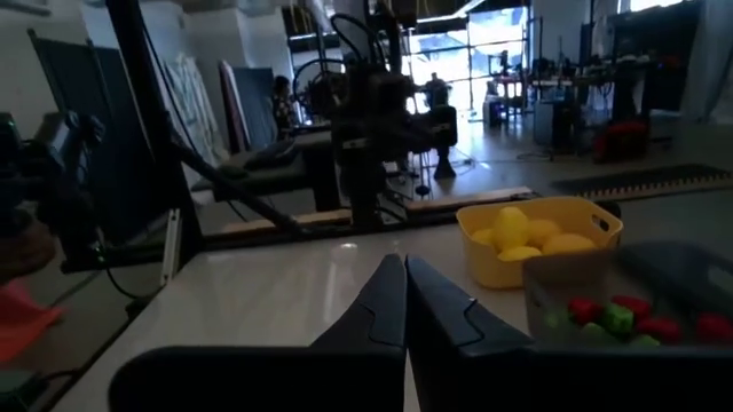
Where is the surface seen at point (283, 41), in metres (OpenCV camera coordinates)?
(-1.018, -1.974, 4.367)

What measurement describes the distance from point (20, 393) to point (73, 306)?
2400mm

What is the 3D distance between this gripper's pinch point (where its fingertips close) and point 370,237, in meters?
0.612

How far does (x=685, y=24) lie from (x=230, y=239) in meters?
5.234

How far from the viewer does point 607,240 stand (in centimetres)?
45.8

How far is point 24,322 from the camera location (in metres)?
2.032

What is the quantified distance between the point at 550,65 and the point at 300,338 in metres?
5.039

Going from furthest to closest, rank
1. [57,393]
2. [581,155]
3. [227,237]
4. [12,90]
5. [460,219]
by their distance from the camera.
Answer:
1. [581,155]
2. [12,90]
3. [227,237]
4. [460,219]
5. [57,393]

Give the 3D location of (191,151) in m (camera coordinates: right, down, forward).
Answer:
(-0.331, -0.106, 0.689)

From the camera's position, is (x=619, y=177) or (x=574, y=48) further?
(x=574, y=48)

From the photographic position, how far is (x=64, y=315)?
2159mm

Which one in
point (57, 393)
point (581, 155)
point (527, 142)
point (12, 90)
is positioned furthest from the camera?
point (527, 142)

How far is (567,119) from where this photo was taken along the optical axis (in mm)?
4208

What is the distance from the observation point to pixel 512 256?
1.597 ft

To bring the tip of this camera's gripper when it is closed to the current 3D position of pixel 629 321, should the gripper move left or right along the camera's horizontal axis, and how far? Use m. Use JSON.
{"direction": "right", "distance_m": 0.257}

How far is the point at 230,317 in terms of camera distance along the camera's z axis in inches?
20.54

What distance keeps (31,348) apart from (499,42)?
5.082m

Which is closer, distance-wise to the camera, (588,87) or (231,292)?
(231,292)

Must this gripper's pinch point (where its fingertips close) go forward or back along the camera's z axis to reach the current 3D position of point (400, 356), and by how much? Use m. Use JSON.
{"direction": "back", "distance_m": 0.071}

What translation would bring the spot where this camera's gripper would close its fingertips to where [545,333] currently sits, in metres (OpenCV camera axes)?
(0.167, 0.108, 0.262)

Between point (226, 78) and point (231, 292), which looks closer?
point (231, 292)

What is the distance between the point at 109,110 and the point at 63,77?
0.397 metres

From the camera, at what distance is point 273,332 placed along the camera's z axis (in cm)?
47.7

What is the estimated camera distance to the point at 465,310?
0.232 feet

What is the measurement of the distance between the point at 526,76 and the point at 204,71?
3.898 m

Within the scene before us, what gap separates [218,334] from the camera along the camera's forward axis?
48.5cm

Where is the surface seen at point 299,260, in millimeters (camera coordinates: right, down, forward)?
(-125, 92, 662)
